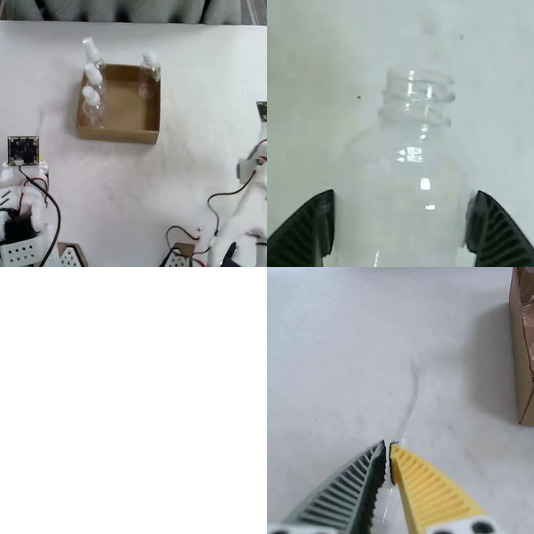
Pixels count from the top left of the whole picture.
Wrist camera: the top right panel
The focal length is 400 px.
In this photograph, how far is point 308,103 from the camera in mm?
187

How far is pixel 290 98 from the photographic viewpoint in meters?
0.186

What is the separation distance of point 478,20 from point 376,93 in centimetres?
5.7

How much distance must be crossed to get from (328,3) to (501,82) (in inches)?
3.39

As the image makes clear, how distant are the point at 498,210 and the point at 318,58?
107 mm

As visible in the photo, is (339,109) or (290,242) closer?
(290,242)

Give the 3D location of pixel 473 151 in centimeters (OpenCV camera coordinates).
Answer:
(3.6, 0.9, 19.8)

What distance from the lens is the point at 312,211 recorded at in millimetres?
126

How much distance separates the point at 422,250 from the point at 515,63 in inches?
3.89

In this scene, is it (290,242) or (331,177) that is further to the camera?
(331,177)

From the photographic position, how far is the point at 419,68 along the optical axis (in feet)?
0.619

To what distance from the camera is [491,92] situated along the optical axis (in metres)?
0.194

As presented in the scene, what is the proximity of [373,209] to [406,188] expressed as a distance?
0.59 inches

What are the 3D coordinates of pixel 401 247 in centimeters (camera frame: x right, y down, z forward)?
(0.0, 4.4, 15.4)

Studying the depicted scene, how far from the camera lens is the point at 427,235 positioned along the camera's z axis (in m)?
0.154

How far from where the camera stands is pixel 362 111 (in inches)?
7.49

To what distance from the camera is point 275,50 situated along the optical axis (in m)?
0.182

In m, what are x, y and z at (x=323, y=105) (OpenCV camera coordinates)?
(-0.035, -0.013, 0.188)

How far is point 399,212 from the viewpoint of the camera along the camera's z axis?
0.152 m

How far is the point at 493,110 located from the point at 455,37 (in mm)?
39
